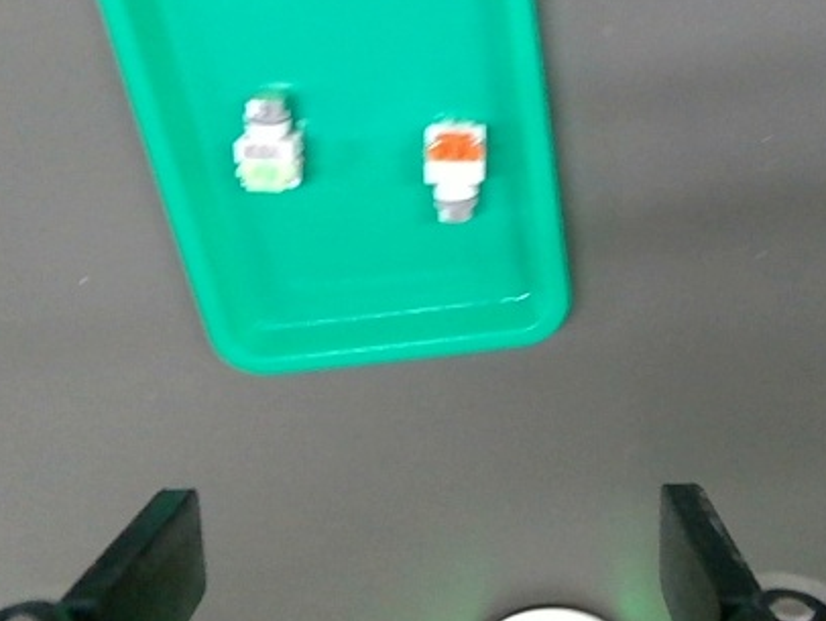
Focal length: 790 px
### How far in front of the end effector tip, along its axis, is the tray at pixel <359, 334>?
430 mm

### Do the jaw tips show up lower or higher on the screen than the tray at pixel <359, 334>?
lower

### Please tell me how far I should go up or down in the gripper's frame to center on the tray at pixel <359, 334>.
down 47 mm

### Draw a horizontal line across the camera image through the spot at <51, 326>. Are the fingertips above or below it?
below

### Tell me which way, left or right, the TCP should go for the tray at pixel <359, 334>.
left

